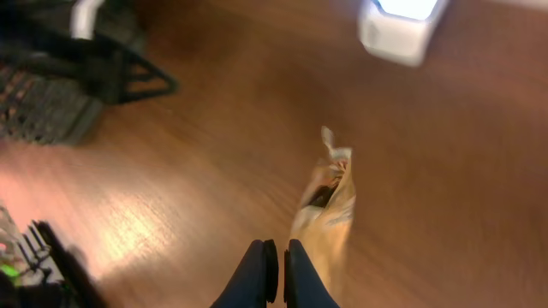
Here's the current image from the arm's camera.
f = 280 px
Tell me which of the spot at pixel (391, 29) and the spot at pixel (37, 210) sits nearer to the lens. The spot at pixel (391, 29)
Tell me which of the spot at pixel (466, 97) and the spot at pixel (198, 68) sits nearer to the lens. The spot at pixel (466, 97)
Tell me which of the spot at pixel (126, 169) and the spot at pixel (198, 238) sits nearer to the lens. The spot at pixel (198, 238)
Estimate depth: the spot at pixel (33, 57). Approx. 282 millimetres
I want to know how far the spot at pixel (37, 210) is from the spot at pixel (198, 68). Approx. 479 millimetres
